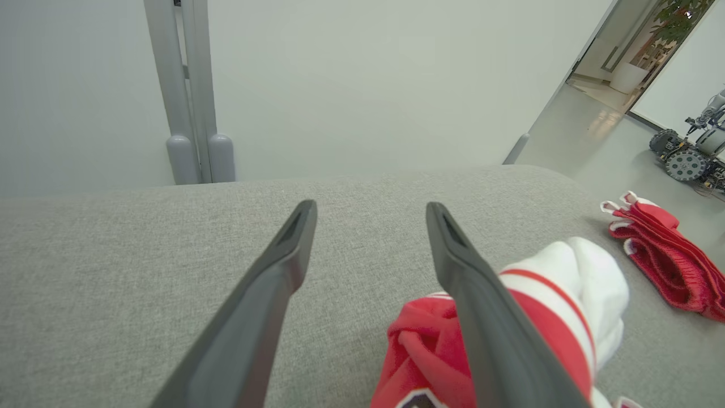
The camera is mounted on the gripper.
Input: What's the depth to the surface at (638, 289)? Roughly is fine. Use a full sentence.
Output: The camera is separated from the surface at (638, 289) by 27 cm.
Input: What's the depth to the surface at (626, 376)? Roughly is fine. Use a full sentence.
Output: The camera is separated from the surface at (626, 376) by 19 cm.
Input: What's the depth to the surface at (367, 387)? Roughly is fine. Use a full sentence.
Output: The camera is separated from the surface at (367, 387) by 14 cm.
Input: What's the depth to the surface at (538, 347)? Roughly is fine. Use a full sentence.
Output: The camera is separated from the surface at (538, 347) by 6 cm.
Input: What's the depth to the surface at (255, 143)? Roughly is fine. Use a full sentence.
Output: The camera is separated from the surface at (255, 143) by 56 cm.
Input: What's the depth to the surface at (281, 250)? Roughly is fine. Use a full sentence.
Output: The camera is separated from the surface at (281, 250) by 8 cm.
